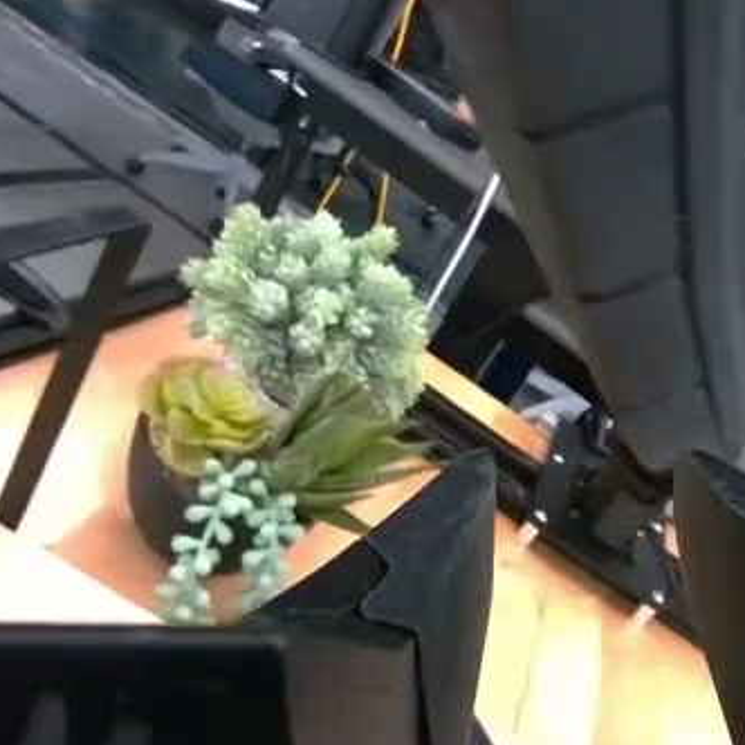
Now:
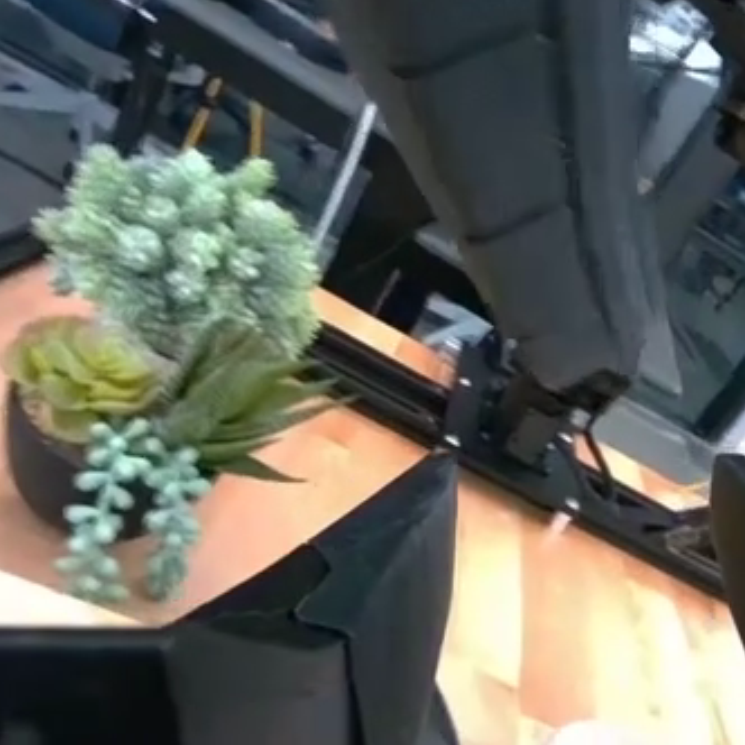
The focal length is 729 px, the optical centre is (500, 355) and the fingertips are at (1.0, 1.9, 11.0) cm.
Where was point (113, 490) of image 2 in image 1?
[216, 524]
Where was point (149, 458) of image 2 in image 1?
[252, 499]
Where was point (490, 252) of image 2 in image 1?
[599, 313]
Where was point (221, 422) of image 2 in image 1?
[321, 473]
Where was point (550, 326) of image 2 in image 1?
[652, 396]
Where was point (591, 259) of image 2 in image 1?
[699, 334]
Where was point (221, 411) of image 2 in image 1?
[323, 462]
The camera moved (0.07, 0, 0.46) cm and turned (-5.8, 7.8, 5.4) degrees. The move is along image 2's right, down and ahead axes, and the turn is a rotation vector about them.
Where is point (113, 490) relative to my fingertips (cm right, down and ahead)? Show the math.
Same point in image 1: (216, 524)
Lens distortion: small
With the camera's turn undone = (216, 524) rotated by (5.8, -7.8, -5.4) degrees = (117, 488)
Disparity in x = 117 - 113 = 4 px, too small to triangulate
Depth by eye: about 30.1 cm
Right of the camera: about -16.2 cm
Down from the camera: about 5.6 cm
Offset = (right, down, depth) - fingertips = (-16.2, 5.6, 30.1) - (1.0, 1.9, 11.0) = (-17.2, 3.7, 19.1) cm
Between the fingers? no
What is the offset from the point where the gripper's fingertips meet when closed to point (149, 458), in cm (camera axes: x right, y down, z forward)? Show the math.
Same point in image 1: (252, 499)
Lens distortion: small
With the camera's turn undone = (252, 499) rotated by (5.8, -7.8, -5.4) degrees = (153, 458)
Disparity in x = 153 - 149 = 4 px, too small to triangulate
Depth by eye: about 31.4 cm
Right of the camera: about -15.3 cm
Down from the camera: about 4.5 cm
Offset = (right, down, depth) - fingertips = (-15.3, 4.5, 31.4) - (1.0, 1.9, 11.0) = (-16.3, 2.6, 20.4) cm
Between the fingers? no
